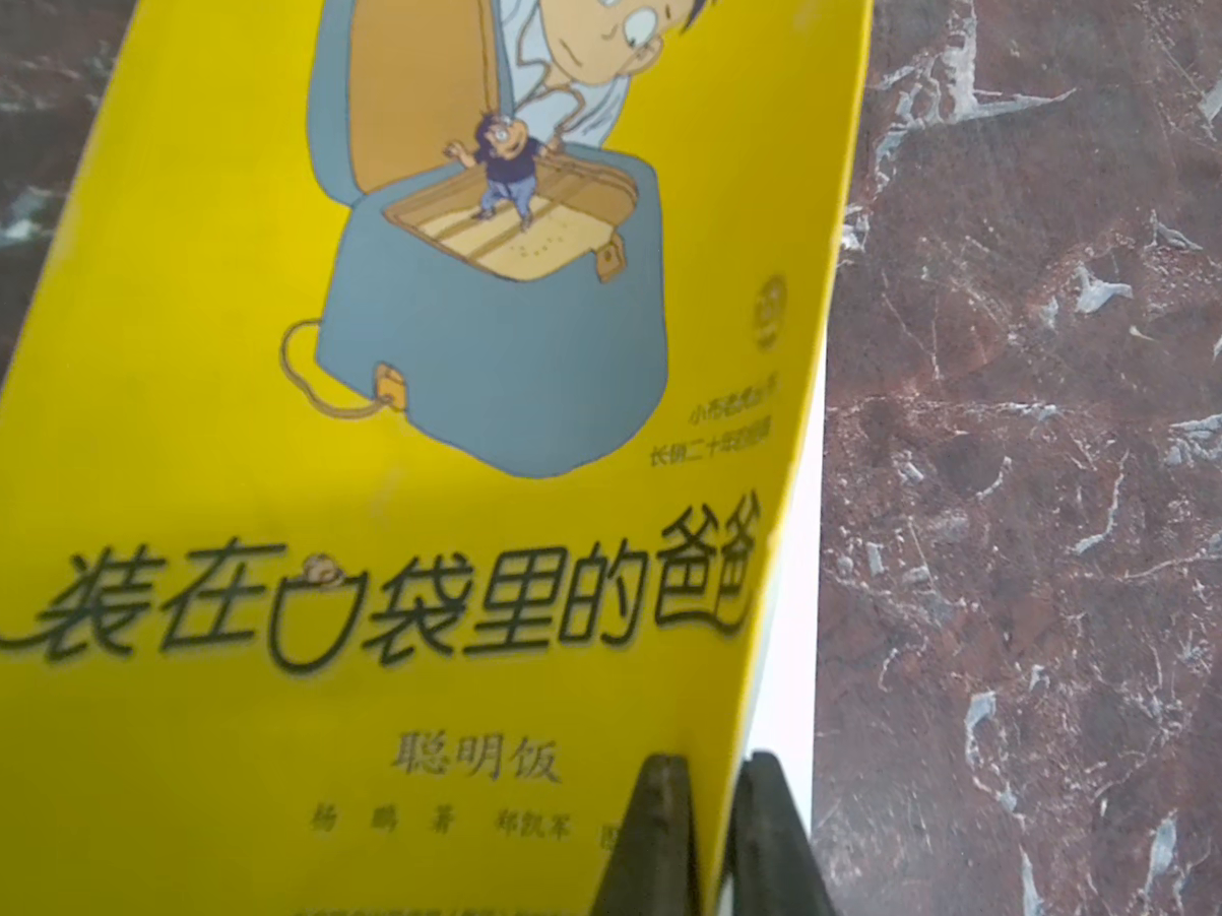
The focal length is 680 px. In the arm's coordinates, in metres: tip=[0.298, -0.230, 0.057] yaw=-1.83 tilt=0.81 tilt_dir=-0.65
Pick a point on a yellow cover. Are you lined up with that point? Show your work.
Yellow cover: at (359, 559)
Spot straight below the gripper: (620, 725)
Gap right in the image: about -0.049 m
Gap up in the image: about 0.029 m
Image right, in the arm's axes = (cos(yaw), sin(yaw)) = (cos(-1.83), sin(-1.83)) = (-0.256, -0.967)
Image up, in the arm's axes = (-sin(yaw), cos(yaw)) = (0.967, -0.256)
Move = gap right * image right + gap up * image up = -0.049 * (-0.256, -0.967) + 0.029 * (0.967, -0.256) = (0.041, 0.040) m
New position = tip + move = (0.298, -0.230) + (0.041, 0.040) = (0.339, -0.190) m
Distance to move = sqrt(0.041^2 + 0.040^2) = 0.057 m
Lined up (within 0.02 m)? 0.057 >= 0.02, so no
